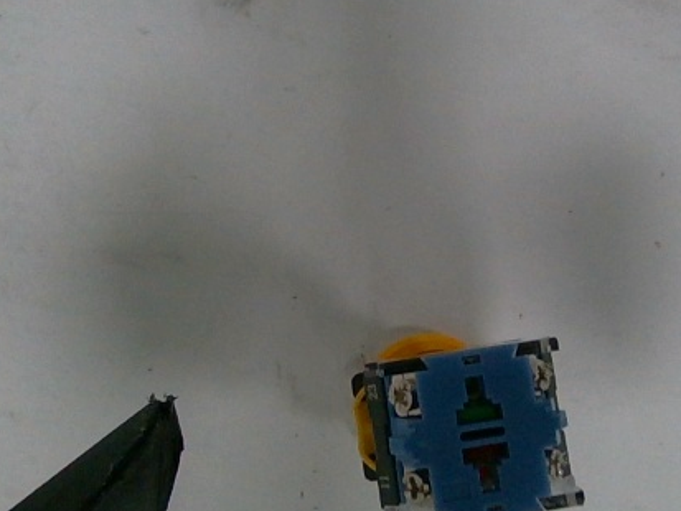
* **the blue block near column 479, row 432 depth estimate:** 4.5 inches.
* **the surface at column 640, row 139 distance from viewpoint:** 8.0 inches.
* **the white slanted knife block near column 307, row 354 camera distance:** Not in this picture.
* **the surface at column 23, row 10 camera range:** 8.1 inches.
